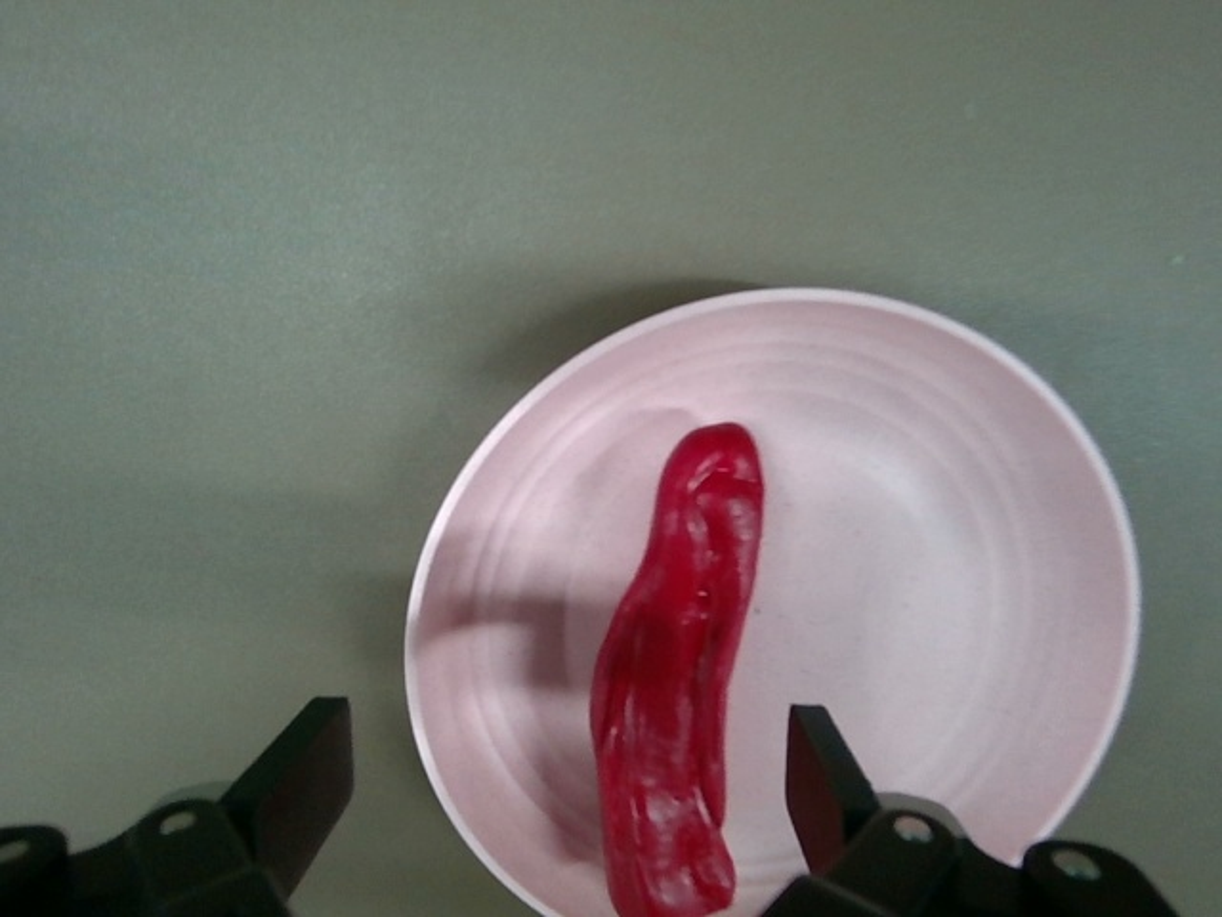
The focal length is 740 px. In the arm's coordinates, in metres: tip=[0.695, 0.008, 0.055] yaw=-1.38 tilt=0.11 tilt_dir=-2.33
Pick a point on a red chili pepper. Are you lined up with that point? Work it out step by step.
Red chili pepper: pixel (669, 650)
Going straight down, the gripper lands at: (569, 646)
Offset right in the image ~ 0.025 m
Offset up in the image ~ 0.013 m
Image right, in the arm's axes = (cos(yaw), sin(yaw)) = (cos(-1.38), sin(-1.38)) = (0.190, -0.982)
Image up, in the arm's axes = (-sin(yaw), cos(yaw)) = (0.982, 0.190)
Move = offset right * image right + offset up * image up = 0.025 * (0.190, -0.982) + 0.013 * (0.982, 0.190) = (0.018, -0.022) m
New position = tip + move = (0.695, 0.008) + (0.018, -0.022) = (0.713, -0.014) m
Length of the move = sqrt(0.018**2 + (-0.022)**2) = 0.028 m
Lined up (within 0.02 m)? 0.028 >= 0.02, so no
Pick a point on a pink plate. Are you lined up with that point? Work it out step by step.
Pink plate: pixel (944, 600)
Going straight down, the gripper lands at: (569, 646)
Offset right in the image ~ 0.111 m
Offset up in the image ~ 0.010 m
Image right, in the arm's axes = (cos(yaw), sin(yaw)) = (cos(-1.38), sin(-1.38)) = (0.190, -0.982)
Image up, in the arm's axes = (-sin(yaw), cos(yaw)) = (0.982, 0.190)
Move = offset right * image right + offset up * image up = 0.111 * (0.190, -0.982) + 0.010 * (0.982, 0.190) = (0.031, -0.107) m
New position = tip + move = (0.695, 0.008) + (0.031, -0.107) = (0.726, -0.099) m
Length of the move = sqrt(0.031**2 + (-0.107)**2) = 0.111 m
Lined up (within 0.02 m)? 0.111 >= 0.02, so no
